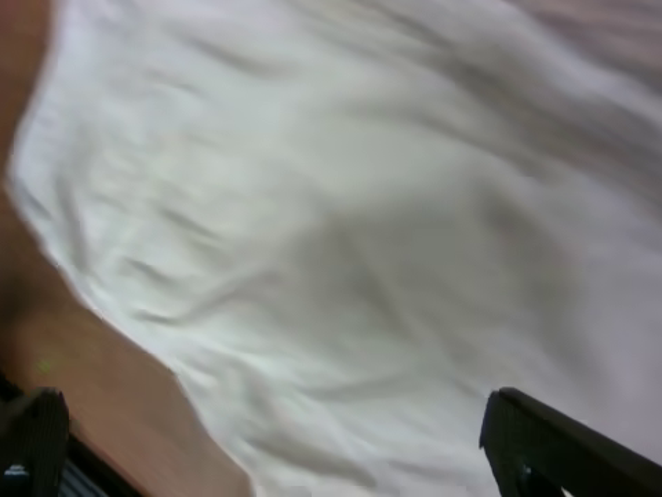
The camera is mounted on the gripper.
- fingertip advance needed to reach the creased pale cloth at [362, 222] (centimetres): 12.7
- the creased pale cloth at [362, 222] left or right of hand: right
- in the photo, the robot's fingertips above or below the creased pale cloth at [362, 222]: below
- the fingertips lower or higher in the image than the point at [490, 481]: higher
